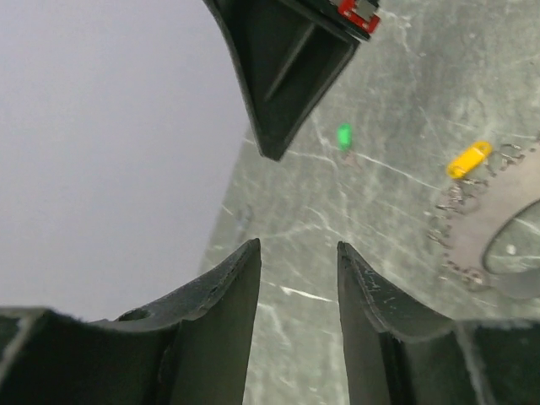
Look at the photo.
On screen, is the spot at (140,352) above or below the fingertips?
below
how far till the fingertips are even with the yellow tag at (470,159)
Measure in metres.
0.188 metres
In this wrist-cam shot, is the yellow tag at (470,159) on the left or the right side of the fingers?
right
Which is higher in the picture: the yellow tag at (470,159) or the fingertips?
the yellow tag at (470,159)
